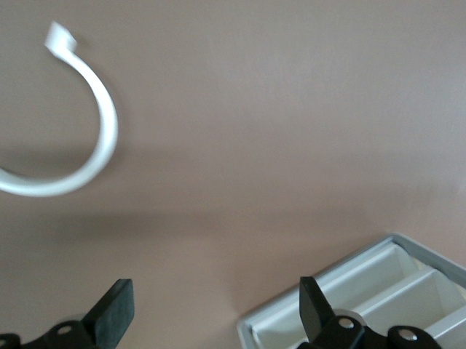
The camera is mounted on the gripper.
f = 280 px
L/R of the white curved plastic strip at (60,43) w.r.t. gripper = Left
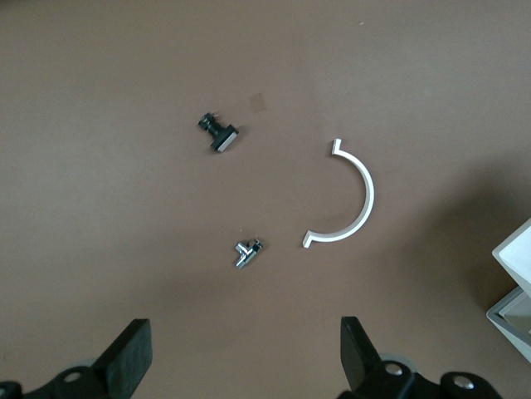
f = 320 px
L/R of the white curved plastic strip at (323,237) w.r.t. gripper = Right
